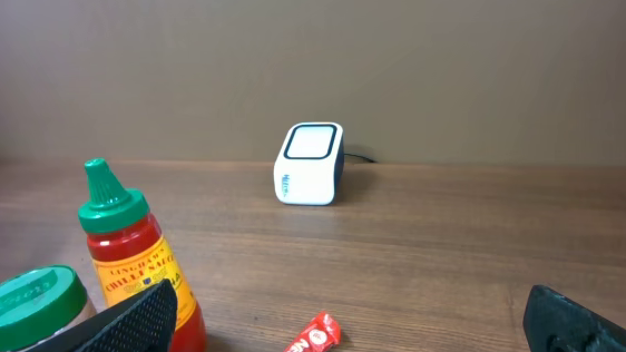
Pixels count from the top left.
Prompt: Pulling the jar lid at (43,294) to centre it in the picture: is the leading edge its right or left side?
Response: right

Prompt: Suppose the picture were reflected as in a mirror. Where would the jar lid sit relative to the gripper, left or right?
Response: right

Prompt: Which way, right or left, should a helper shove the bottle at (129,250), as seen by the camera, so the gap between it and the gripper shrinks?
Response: right

